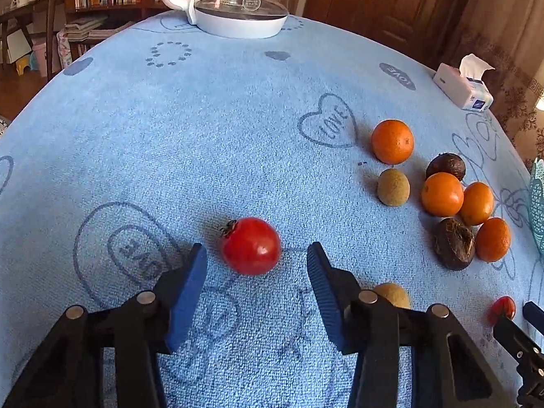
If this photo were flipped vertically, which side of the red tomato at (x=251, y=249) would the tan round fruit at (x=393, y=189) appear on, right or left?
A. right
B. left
A
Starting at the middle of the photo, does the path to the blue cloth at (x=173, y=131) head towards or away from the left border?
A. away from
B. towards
B
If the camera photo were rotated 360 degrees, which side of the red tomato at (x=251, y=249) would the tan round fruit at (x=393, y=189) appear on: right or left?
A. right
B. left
A
